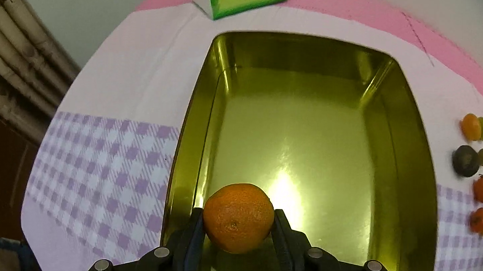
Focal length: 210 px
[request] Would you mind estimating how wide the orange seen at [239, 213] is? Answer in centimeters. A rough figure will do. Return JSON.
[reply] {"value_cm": 4}
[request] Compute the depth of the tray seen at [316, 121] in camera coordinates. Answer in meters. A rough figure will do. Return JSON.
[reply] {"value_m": 0.17}
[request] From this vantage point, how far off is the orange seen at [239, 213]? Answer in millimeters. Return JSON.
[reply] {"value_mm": 105}
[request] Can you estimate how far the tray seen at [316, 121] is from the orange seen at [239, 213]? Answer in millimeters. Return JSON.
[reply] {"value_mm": 112}
